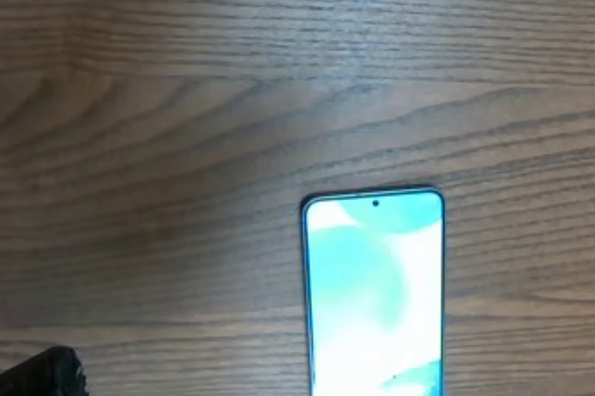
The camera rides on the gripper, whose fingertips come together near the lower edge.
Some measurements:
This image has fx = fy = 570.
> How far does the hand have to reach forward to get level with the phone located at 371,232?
18.1 centimeters from the fingertips.
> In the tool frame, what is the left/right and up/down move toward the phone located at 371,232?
You'd move 0.4 centimeters right and 8.1 centimeters down.
